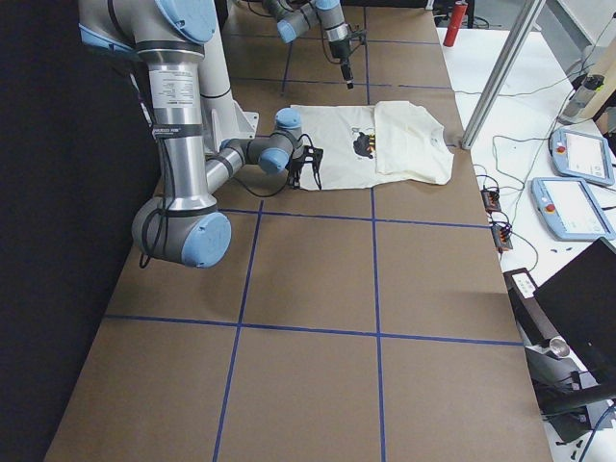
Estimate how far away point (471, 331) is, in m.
1.009
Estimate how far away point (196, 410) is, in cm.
89.6
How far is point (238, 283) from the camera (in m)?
1.098
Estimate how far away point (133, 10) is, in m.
0.584
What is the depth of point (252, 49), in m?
1.861
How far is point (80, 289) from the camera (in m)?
0.996
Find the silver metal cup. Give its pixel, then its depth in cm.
(558, 345), 106.9 cm
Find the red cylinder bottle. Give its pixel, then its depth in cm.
(459, 13), 194.4 cm
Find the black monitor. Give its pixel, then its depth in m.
(579, 299), 0.864 m
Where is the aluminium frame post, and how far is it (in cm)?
(526, 16), 102.3 cm
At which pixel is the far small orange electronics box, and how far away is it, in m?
(490, 197), 1.383 m
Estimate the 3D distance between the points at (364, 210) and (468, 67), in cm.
127.9
